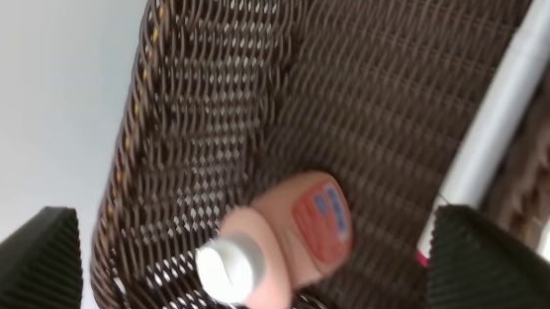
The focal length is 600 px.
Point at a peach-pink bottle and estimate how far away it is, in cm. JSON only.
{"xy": [298, 236], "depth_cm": 29.4}
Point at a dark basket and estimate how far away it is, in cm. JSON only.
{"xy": [215, 88], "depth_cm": 33.6}
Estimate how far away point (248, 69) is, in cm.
34.4
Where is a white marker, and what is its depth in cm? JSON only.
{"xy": [501, 126], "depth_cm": 28.4}
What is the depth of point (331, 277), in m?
0.35
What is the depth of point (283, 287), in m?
0.28
